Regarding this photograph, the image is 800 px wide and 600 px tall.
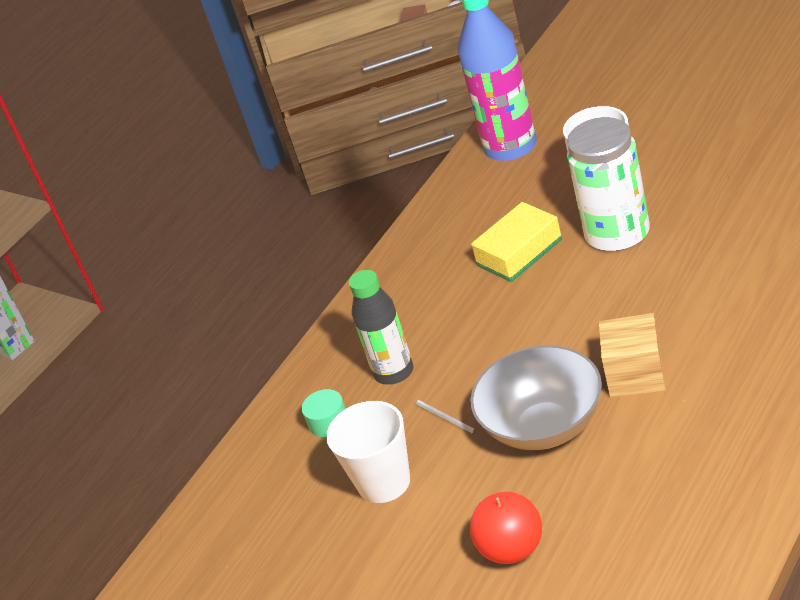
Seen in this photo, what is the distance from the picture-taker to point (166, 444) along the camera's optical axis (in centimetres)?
299.1

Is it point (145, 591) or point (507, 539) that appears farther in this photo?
point (145, 591)

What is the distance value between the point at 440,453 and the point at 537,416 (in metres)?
0.106

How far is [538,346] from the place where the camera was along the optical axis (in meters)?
1.657

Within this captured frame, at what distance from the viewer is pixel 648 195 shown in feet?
6.148

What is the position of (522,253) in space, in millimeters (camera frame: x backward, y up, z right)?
(-1809, 52, 138)

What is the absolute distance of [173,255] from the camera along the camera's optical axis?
3.434 meters

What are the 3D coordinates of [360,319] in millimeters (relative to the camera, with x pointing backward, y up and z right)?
(-1682, -20, -41)

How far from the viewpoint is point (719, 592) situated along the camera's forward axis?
4.693ft

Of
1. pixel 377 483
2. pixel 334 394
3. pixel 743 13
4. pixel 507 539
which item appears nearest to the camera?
pixel 507 539

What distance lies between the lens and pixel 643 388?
1632 mm

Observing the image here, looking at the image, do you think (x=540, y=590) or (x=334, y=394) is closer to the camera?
(x=540, y=590)

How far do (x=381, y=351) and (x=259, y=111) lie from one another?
1878 mm

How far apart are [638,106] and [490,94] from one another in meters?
0.207

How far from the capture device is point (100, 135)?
387.4 cm

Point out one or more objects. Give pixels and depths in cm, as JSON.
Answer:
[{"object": "bottle", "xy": [495, 84], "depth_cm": 191.9}, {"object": "cylinder", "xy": [322, 410], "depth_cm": 169.2}]

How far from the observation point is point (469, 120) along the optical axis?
3.419 metres

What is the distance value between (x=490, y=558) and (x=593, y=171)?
46.8 cm
